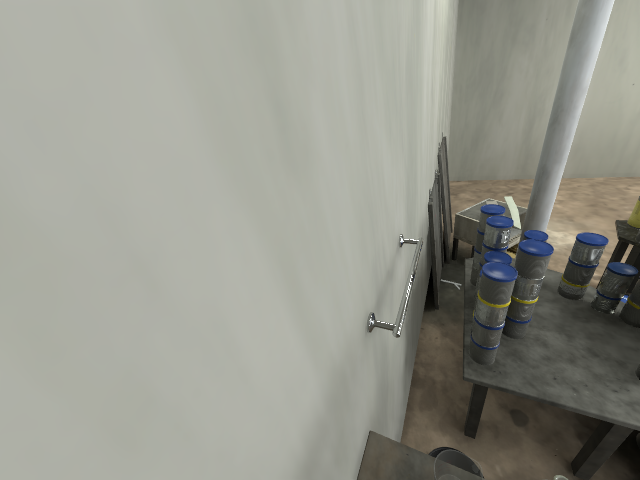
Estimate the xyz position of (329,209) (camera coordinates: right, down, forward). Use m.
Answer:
(0.014, -0.044, 0.373)

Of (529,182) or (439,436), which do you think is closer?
(439,436)

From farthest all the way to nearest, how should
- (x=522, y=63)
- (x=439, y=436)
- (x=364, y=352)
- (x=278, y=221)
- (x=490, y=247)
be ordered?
(x=522, y=63) > (x=439, y=436) > (x=490, y=247) > (x=364, y=352) > (x=278, y=221)

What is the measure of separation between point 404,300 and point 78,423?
2.016 feet

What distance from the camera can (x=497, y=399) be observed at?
1.499 metres

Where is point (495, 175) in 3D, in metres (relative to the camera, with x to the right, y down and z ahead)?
(2.770, -1.018, 4.058)

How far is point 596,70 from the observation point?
305.7 cm

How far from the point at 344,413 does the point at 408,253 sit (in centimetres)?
74.5

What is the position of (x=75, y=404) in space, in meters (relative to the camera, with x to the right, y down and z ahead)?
(-0.123, 0.083, 0.129)

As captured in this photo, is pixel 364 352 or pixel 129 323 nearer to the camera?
pixel 129 323

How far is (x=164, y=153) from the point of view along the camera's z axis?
158mm

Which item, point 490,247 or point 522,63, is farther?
point 522,63

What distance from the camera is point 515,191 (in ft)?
11.933

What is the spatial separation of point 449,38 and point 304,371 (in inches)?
119.15

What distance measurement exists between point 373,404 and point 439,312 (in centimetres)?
159.6

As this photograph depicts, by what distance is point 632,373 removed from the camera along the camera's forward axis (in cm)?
98.6

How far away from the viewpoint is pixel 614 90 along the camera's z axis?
3078 mm

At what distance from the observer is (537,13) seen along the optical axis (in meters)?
3.021

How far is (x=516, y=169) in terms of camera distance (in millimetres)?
3900

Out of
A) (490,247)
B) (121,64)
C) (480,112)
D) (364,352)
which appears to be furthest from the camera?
(480,112)

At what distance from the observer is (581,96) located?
49.37 inches

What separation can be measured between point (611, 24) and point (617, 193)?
1.879 meters

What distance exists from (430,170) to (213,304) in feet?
5.848
